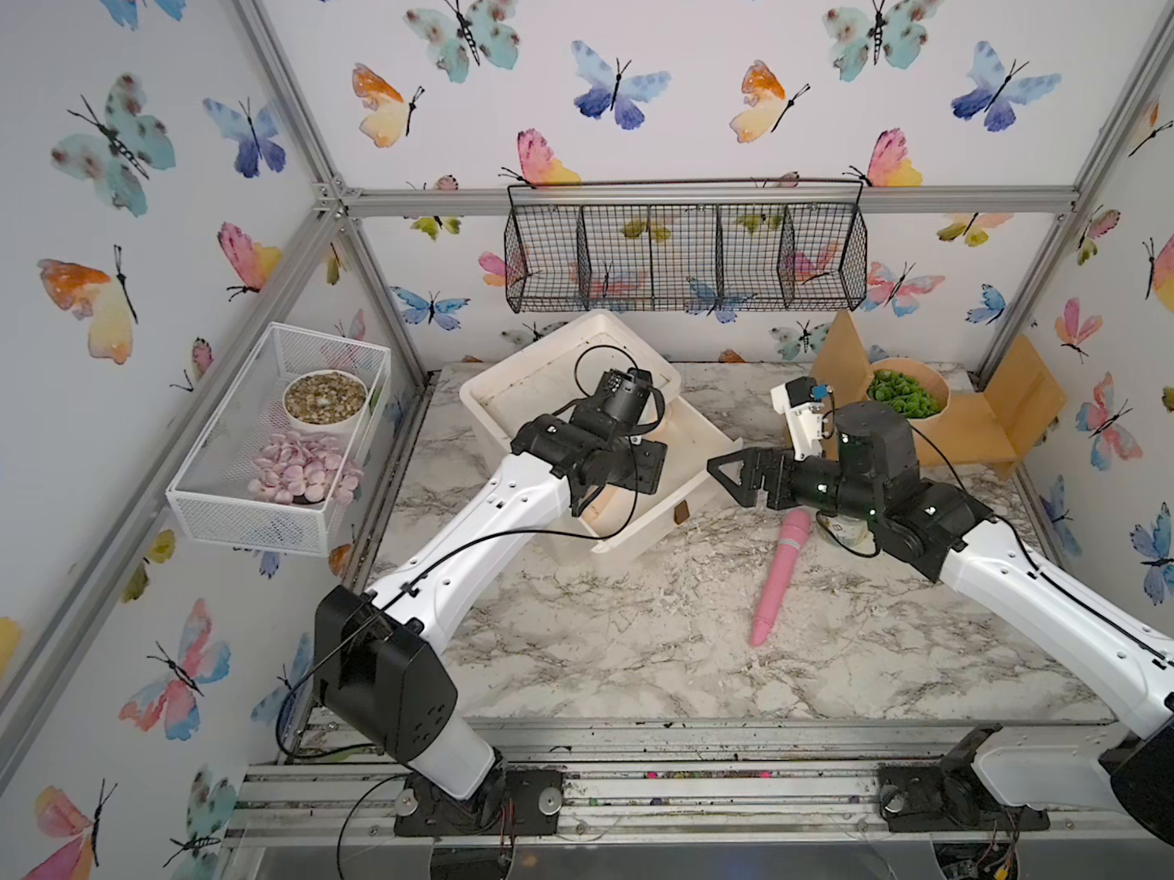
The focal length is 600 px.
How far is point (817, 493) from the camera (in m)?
0.635
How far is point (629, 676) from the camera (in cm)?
85.7
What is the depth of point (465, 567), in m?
0.470
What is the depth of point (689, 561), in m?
0.971
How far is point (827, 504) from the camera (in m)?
0.632
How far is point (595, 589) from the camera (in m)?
0.939
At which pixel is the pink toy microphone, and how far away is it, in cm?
(797, 523), 96.2 cm
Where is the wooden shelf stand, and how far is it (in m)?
(981, 421), 1.065 m
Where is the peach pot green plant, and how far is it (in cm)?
(913, 385), 94.1 cm
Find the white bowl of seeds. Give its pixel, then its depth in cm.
(329, 401), 73.5 cm
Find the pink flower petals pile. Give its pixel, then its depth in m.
(317, 472), 0.645 m
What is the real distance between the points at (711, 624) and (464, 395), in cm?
49.5
